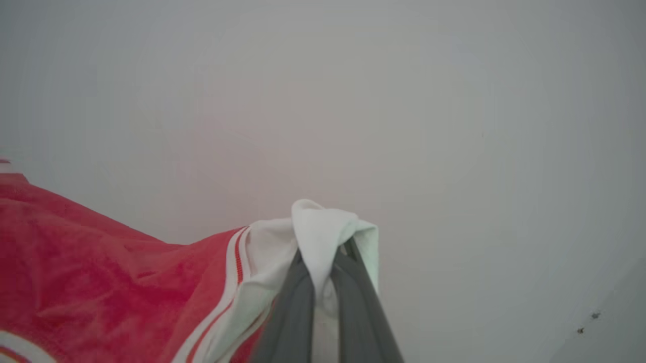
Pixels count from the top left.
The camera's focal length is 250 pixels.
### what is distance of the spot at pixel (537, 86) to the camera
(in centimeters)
29.6 cm

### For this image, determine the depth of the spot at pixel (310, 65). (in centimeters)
34.0 cm

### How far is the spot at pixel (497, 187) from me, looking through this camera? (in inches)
13.1 in

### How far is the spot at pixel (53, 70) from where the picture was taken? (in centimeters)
39.9 cm

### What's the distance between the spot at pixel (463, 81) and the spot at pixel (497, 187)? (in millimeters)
147 mm

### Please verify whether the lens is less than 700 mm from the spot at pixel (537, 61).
yep

